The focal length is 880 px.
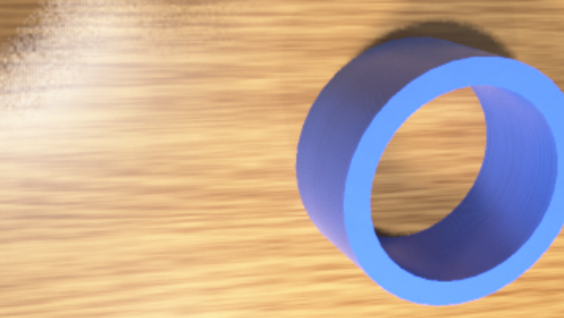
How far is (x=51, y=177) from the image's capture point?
32.9cm

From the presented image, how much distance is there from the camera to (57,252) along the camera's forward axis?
338 millimetres

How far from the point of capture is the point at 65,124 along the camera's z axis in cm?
32.6

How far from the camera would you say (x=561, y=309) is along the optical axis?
17.04 inches

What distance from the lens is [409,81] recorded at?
12.49 inches

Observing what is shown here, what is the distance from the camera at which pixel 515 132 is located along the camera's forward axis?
36.9 centimetres

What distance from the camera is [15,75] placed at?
0.31 m

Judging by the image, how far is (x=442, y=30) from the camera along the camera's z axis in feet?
1.21
